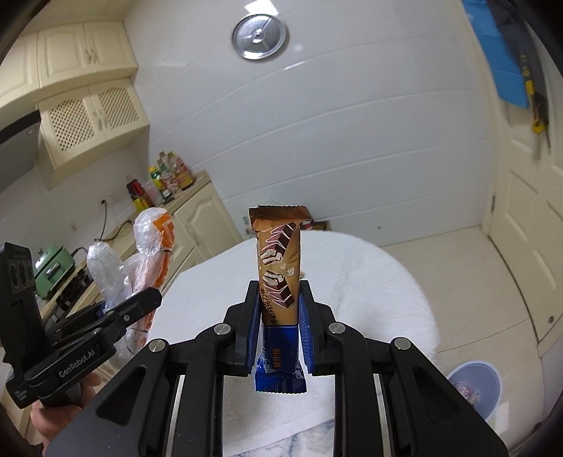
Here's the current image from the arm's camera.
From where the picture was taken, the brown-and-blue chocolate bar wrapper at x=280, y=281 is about 10.0 centimetres away.
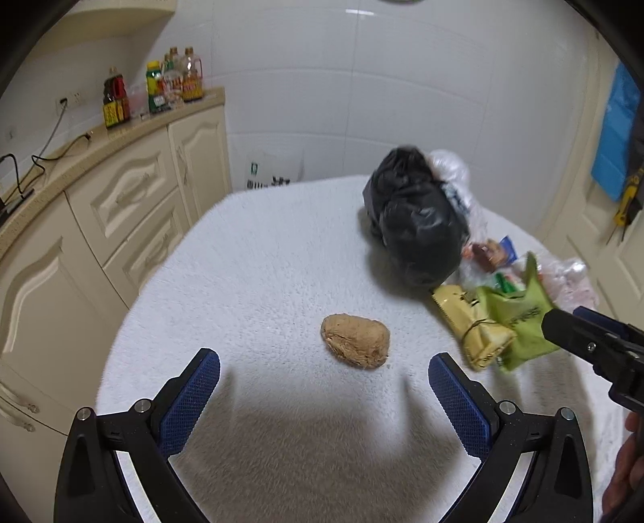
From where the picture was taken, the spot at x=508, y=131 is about 64.0 centimetres away.
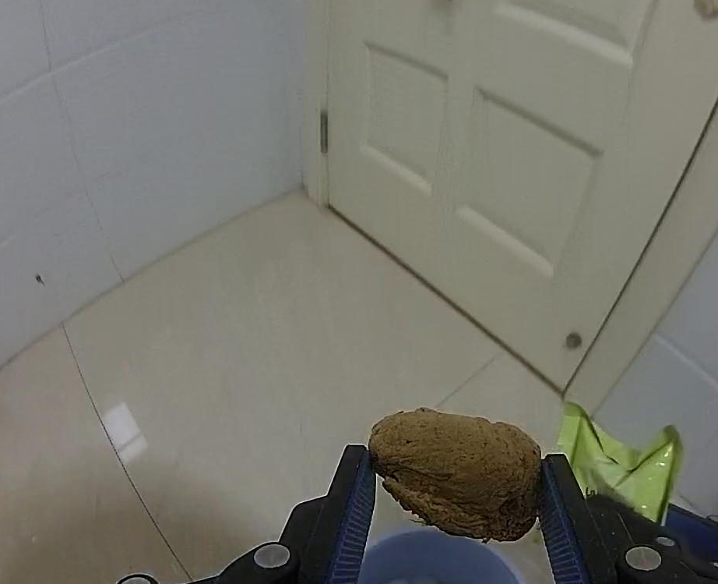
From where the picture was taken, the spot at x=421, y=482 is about 10.5 centimetres away.
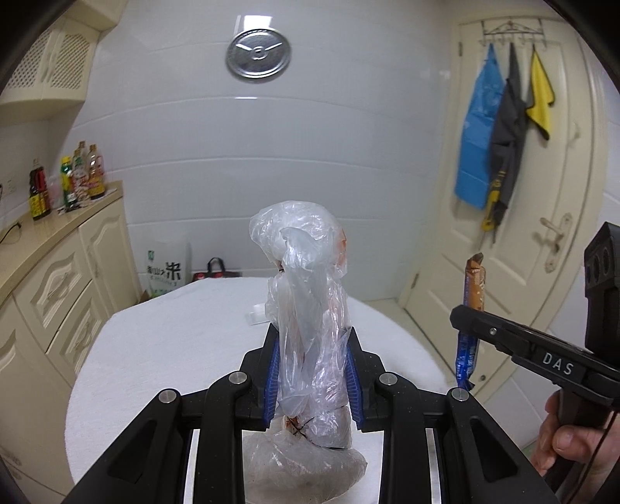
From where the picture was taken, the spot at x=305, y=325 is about 9.8 centimetres away.
